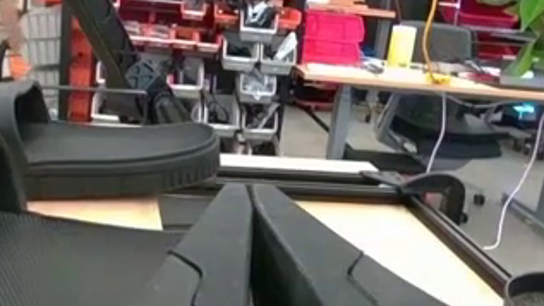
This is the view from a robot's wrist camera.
Depth-wise, how much farther is pixel <404, 117> than pixel <47, 18>? Roughly is fine. About 0.5 m
What's the camera's distance to pixel <447, 91>? Roughly is fine. About 2.4 m
Pixel <35, 110> — depth? Roughly is fine. About 0.4 m
Is pixel <157, 243> or is pixel <256, 109> the farther one from the camera? Pixel <256, 109>
In this picture, how far from the camera is pixel <48, 42>? Roughly is fine. About 2.5 m
